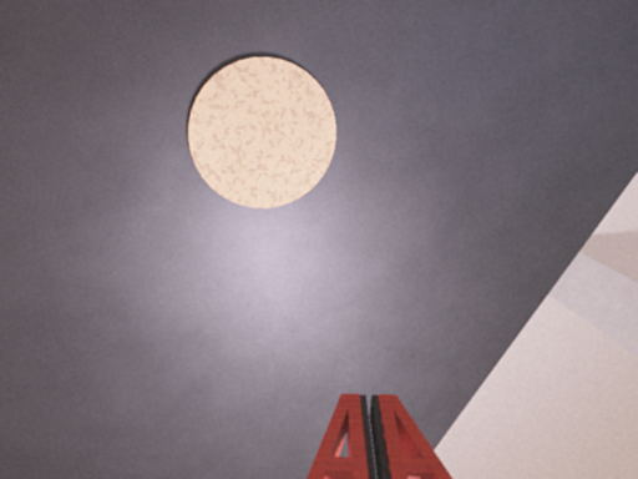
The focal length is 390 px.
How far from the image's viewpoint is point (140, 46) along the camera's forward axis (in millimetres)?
217

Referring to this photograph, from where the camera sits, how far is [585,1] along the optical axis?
0.945ft

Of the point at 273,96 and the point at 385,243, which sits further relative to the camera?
the point at 385,243

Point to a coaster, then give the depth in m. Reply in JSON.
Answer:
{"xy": [262, 132], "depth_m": 0.254}

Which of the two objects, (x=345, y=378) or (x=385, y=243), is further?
(x=345, y=378)

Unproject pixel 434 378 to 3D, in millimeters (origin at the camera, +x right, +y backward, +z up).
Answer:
(127, -431, -153)

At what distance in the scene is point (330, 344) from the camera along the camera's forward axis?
361 millimetres

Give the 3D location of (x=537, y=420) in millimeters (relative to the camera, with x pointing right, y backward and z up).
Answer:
(1150, -2061, -953)

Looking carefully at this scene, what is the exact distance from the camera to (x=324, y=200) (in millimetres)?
294

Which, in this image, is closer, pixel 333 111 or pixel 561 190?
pixel 333 111

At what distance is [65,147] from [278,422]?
30.0cm

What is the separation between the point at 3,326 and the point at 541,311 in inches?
71.61

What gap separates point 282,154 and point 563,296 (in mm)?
1443

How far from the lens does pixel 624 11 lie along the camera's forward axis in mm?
302

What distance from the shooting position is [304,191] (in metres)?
0.281

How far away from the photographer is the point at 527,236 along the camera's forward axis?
1.239 ft

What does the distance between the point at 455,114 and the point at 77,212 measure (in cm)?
27.0

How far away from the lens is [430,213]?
33.0 cm
